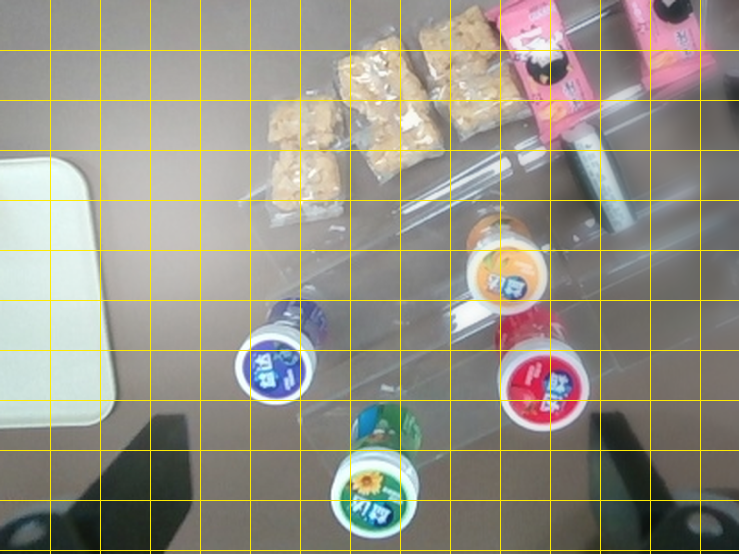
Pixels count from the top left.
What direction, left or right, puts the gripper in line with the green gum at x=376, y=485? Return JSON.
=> {"estimate": "left"}
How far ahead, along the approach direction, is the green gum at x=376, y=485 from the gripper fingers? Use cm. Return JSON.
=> {"estimate_cm": 25.6}
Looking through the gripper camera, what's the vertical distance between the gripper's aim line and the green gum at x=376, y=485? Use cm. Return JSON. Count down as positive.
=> {"down_cm": 17.0}
